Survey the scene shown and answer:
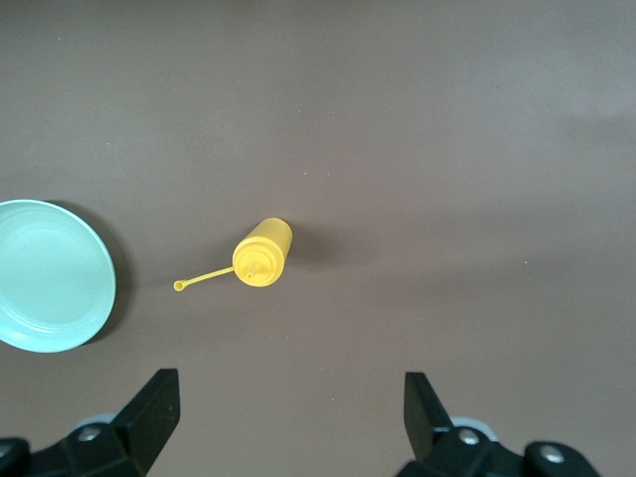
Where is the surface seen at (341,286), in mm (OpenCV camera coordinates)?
(27, 60, 499)

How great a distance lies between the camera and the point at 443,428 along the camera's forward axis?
4.41 inches

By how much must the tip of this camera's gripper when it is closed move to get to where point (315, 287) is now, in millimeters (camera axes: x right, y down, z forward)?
(5, 2, 336)

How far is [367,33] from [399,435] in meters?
0.53

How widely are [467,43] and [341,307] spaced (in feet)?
1.16

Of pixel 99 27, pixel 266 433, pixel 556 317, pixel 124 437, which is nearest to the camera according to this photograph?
pixel 124 437

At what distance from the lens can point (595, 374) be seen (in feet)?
1.71

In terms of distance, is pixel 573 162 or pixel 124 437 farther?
pixel 573 162

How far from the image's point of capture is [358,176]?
472 mm

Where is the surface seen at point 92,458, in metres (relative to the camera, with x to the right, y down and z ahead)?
(-0.057, 0.055, 0.095)

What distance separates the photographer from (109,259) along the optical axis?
1.547 feet

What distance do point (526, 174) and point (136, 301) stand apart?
1.719 ft

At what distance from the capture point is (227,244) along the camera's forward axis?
1.612 feet

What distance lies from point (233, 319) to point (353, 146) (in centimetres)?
27.2

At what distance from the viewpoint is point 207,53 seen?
0.45 metres

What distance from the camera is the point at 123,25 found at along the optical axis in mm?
443

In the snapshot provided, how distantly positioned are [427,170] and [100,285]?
17.33 inches

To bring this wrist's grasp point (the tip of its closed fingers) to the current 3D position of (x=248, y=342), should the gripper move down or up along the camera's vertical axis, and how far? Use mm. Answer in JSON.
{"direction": "down", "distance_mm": 78}

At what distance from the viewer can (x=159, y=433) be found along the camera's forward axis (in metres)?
0.13

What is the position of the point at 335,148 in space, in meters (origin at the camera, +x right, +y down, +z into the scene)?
(0.018, -0.111, 0.467)

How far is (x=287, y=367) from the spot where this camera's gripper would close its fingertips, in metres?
0.38

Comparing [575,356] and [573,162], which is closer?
[573,162]

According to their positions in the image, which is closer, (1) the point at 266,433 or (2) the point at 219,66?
(2) the point at 219,66

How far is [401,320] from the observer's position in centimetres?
50.6

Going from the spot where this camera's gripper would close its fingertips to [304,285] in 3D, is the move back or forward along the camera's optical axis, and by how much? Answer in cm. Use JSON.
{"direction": "forward", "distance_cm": 33.6}

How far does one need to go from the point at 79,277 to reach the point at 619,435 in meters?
0.77

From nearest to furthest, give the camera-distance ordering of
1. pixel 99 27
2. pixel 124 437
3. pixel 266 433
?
pixel 124 437 → pixel 99 27 → pixel 266 433
